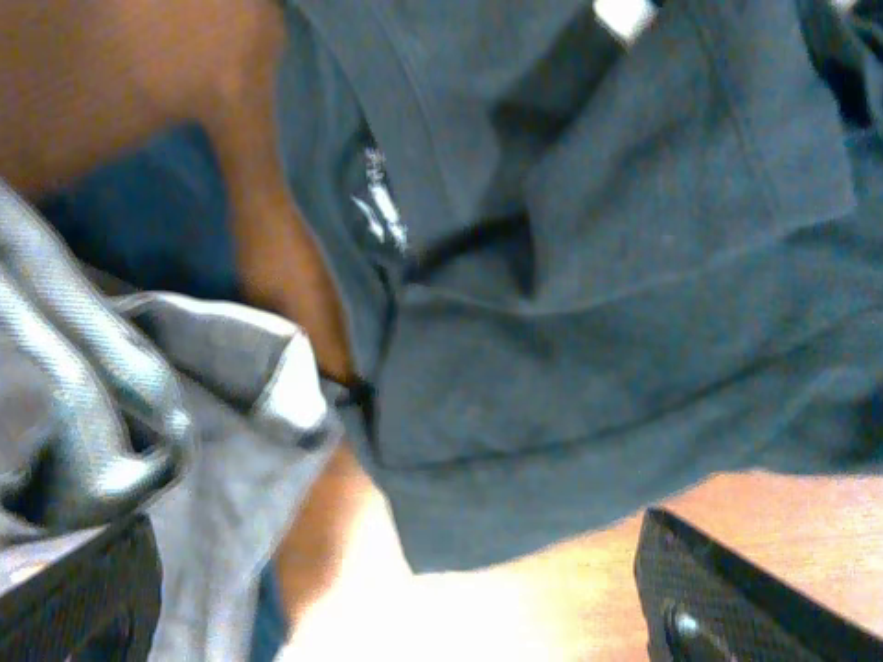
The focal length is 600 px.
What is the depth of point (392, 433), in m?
0.240
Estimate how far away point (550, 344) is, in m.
0.216
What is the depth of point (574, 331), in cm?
21.3
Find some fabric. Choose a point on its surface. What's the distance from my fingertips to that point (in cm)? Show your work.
Where the fingertips would meet: at (397, 543), depth ≈ 9.5 cm
Fabric: at (648, 230), depth ≈ 19.8 cm
Ahead = object depth − fingertip depth = 19.8 − 9.5 = 10.3 cm
Right of the fingertips ≈ 8.2 cm
Down from the fingertips ≈ -6.7 cm
Distance = √(ahead² + right² + down²) = √(10.3² + 8.2² + (-6.7)²) = 14.8 cm
